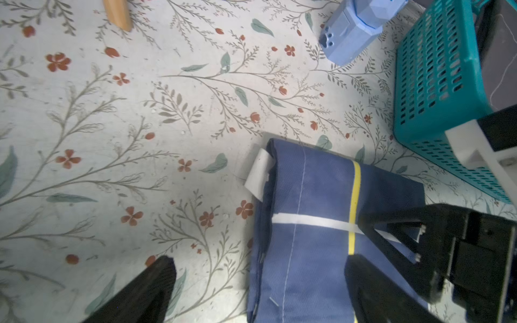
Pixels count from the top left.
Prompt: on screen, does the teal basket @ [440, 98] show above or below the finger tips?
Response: above

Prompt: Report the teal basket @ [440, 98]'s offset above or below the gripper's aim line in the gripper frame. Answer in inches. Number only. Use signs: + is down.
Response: -2.1

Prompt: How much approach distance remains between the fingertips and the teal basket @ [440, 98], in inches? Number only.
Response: 6.1

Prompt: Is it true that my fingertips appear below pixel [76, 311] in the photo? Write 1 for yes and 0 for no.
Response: 0

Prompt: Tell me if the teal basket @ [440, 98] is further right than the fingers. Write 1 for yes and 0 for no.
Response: 1

